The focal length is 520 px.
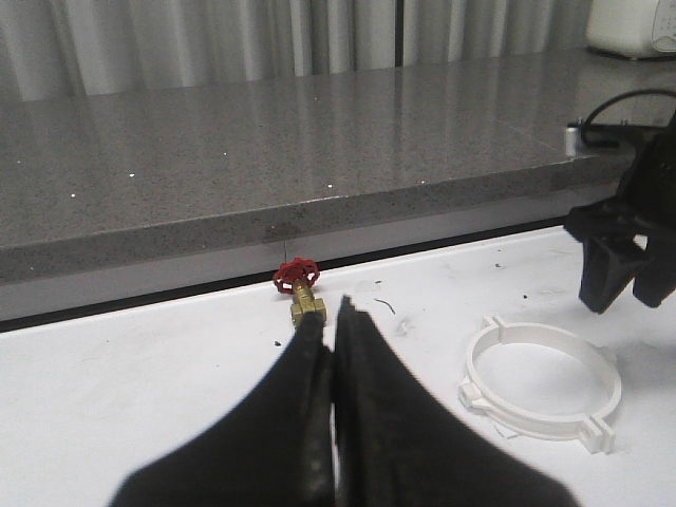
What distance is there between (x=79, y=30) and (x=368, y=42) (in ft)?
1.965

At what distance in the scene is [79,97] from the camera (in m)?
1.059

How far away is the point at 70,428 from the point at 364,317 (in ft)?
1.363

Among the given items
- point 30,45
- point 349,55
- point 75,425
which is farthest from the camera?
point 349,55

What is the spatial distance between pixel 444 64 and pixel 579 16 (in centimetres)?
39.6

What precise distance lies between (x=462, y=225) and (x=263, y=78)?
688mm

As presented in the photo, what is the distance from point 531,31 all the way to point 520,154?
78.9 cm

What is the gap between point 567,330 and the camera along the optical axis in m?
0.517

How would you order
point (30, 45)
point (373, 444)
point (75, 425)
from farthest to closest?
point (30, 45) > point (75, 425) > point (373, 444)

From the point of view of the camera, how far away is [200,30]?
1099 mm

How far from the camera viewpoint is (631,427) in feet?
1.343

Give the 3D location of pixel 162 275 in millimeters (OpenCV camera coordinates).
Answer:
(-198, 50, 581)

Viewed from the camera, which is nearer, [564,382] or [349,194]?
[564,382]

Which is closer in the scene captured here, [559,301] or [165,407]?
[165,407]

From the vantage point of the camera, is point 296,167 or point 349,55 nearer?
point 296,167

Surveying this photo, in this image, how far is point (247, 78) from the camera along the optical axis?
1.153 metres

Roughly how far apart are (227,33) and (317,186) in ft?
2.162

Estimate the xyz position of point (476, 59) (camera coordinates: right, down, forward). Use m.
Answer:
(0.332, -0.411, 1.255)

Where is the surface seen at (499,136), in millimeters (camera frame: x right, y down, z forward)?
(229, -133, 743)

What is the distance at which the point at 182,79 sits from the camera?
1117mm

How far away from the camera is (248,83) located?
1122 mm

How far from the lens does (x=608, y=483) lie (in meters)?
0.369

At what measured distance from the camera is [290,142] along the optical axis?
2.512 feet
